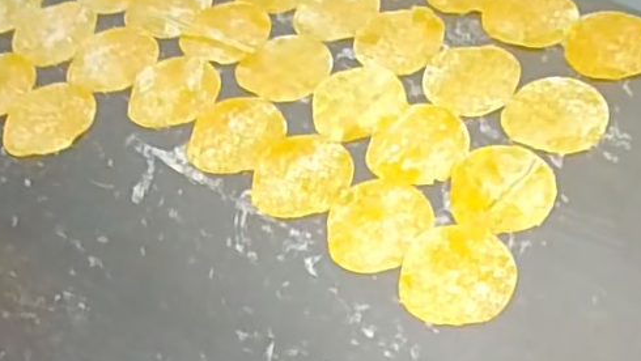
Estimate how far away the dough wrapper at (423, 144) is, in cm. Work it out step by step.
Opposite edges: (367, 146), (469, 146)
Real span ≈ 8.8 cm
Apparent span = 469 - 367 = 102 px
Focal length ≈ 770 px
Depth = focal length × real span / apparent span = 770 × 8.8 / 102 = 66.4 cm
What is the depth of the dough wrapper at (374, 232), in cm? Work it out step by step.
Opposite edges: (326, 224), (434, 224)
Real span ≈ 8.8 cm
Apparent span = 434 - 326 = 108 px
Depth = focal length × real span / apparent span = 770 × 8.8 / 108 = 62.7 cm
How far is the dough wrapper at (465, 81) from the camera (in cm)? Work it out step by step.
Opposite edges: (421, 80), (520, 80)
Real span ≈ 8.9 cm
Apparent span = 520 - 421 = 99 px
Depth = focal length × real span / apparent span = 770 × 8.9 / 99 = 69.2 cm
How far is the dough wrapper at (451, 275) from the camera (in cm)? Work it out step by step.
Opposite edges: (399, 275), (518, 275)
Real span ≈ 9.1 cm
Apparent span = 518 - 399 = 119 px
Depth = focal length × real span / apparent span = 770 × 9.1 / 119 = 58.9 cm
